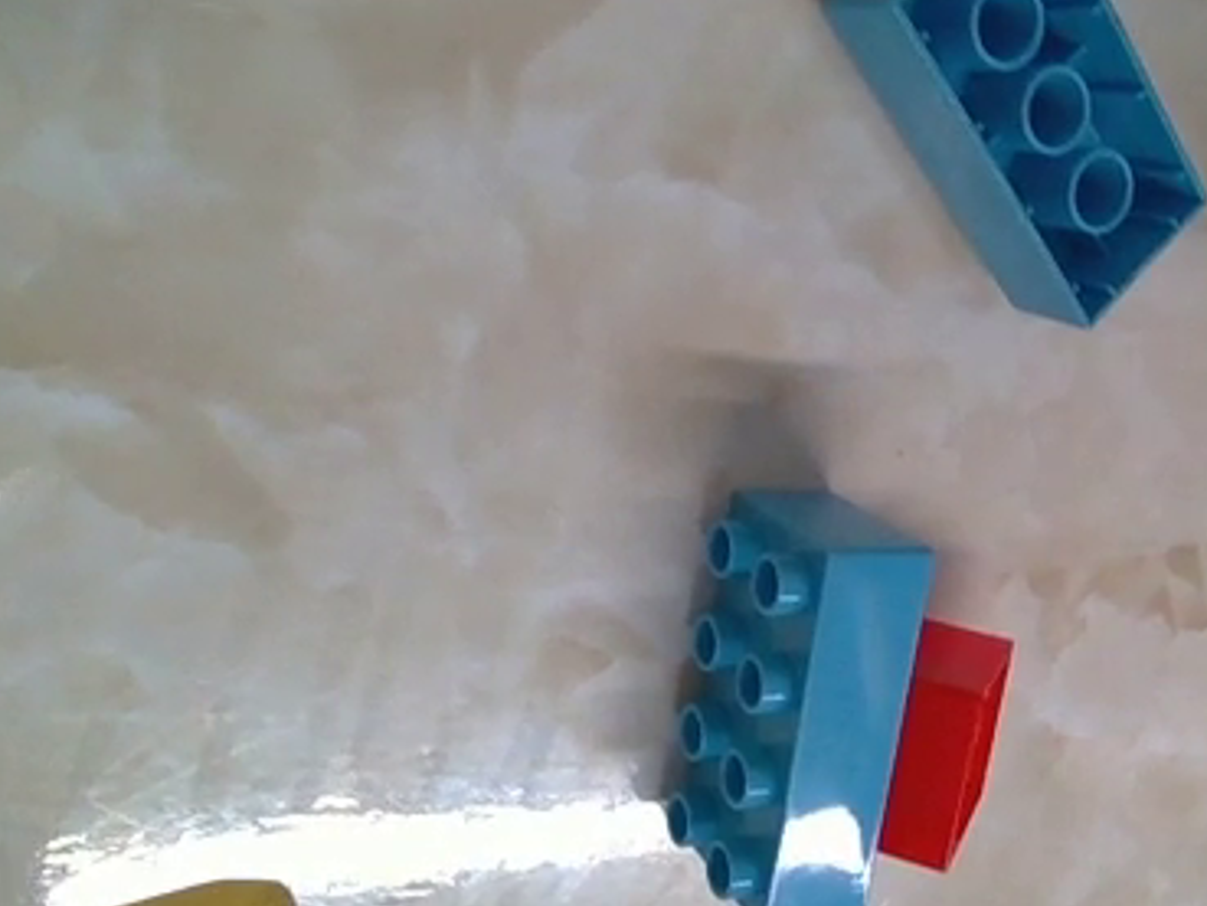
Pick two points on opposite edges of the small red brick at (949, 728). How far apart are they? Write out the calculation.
True size ≈ 4.1 cm
Opposite edges: (922, 864), (970, 630)
Apparent size = √((970 - 922)² + (864 - 630)²) = 239 px
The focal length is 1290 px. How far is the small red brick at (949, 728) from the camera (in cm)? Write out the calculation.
Distance = focal length · true size / apparent size = 1290 · 4.1 / 239 = 22.1 cm
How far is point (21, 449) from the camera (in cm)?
16.0
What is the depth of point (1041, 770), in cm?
26.6
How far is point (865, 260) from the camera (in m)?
0.211
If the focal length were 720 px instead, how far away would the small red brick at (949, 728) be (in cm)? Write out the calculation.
Distance = focal length · true size / apparent size = 720 · 4.1 / 239 = 12.4 cm
